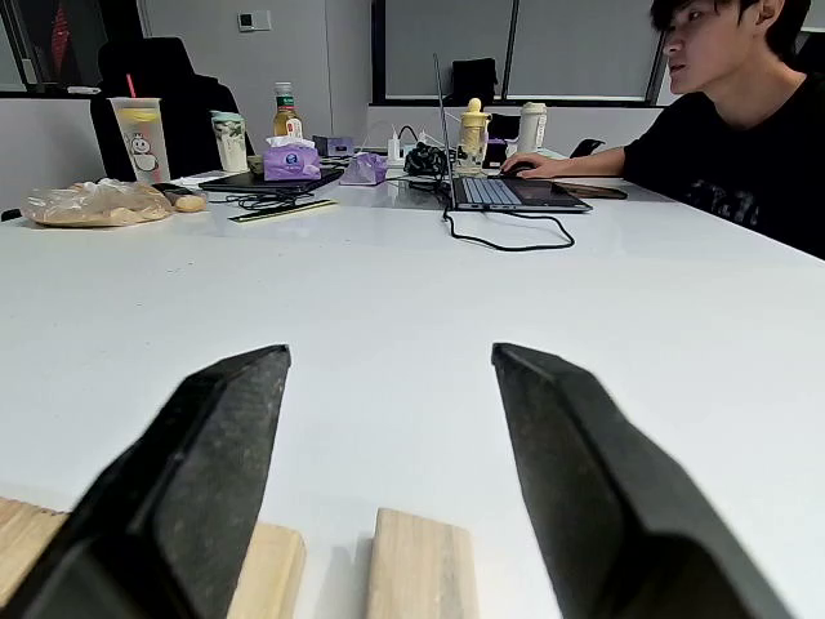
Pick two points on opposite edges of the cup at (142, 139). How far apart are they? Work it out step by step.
Actual span: about 6.6 cm
Edge pixels: (124, 142), (163, 136)
Apparent span = sqrt((163 - 124)^2 + (142 - 136)^2) = 39 px
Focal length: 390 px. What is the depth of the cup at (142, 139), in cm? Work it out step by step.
Depth = focal length * actual span / apparent span = 390 * 6.6 / 39 = 66.0 cm
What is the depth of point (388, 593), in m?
0.119
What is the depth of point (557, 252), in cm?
45.2
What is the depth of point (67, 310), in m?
0.306
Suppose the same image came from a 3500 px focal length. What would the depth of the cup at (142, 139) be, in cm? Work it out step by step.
Depth = focal length * actual span / apparent span = 3500 * 6.6 / 39 = 592.3 cm
